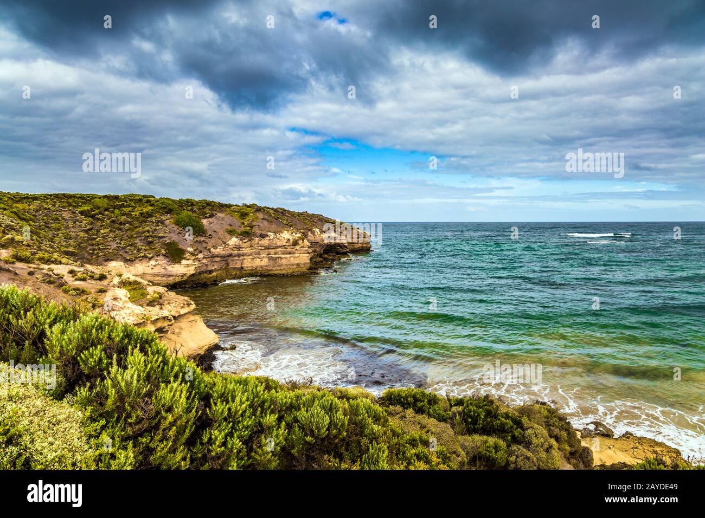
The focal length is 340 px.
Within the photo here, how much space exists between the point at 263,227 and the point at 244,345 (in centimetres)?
3020

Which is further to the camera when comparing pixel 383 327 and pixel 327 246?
pixel 327 246

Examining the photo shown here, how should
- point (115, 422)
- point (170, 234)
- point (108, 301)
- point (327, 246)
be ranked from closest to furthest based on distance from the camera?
point (115, 422) < point (108, 301) < point (170, 234) < point (327, 246)

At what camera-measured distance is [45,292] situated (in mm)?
15438

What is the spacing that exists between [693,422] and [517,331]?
10764 mm

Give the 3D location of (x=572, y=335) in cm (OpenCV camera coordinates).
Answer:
(1431, 499, 2231)

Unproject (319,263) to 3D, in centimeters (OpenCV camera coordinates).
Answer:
(-597, 73, 6134)

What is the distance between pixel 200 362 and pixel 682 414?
825 inches

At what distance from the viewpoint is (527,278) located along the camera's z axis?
142ft

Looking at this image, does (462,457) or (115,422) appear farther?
(462,457)

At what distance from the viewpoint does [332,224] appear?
75.9 meters

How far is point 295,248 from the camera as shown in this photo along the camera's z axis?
5091cm

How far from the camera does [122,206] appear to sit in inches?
1929

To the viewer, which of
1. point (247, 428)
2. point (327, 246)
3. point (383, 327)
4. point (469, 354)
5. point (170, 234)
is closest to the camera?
point (247, 428)

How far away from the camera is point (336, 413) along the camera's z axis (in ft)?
22.9

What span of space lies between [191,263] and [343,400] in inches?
1421

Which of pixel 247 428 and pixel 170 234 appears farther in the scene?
pixel 170 234

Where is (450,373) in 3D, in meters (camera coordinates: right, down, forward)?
(5.05, 5.88, 17.67)

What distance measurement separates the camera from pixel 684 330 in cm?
2267

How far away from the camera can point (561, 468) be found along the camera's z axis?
9.11 metres

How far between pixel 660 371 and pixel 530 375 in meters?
6.33

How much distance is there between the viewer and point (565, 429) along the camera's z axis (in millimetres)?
11008

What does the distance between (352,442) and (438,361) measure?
13.3m
